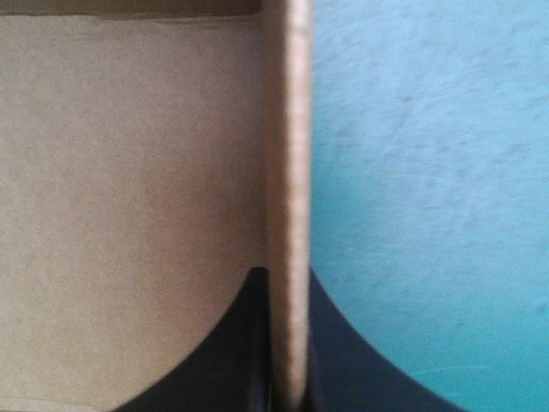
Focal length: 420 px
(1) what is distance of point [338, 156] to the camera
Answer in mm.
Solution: It's 186 mm away.
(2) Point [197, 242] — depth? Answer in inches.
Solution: Point [197, 242] sits about 7.2 in away.
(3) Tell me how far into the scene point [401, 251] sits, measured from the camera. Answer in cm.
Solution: About 19.3 cm.
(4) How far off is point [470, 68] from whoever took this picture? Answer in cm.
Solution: 17.6 cm or so.
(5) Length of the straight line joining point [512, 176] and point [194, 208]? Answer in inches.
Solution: My estimate is 5.4 in.
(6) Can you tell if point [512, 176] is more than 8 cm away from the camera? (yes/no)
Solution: Yes
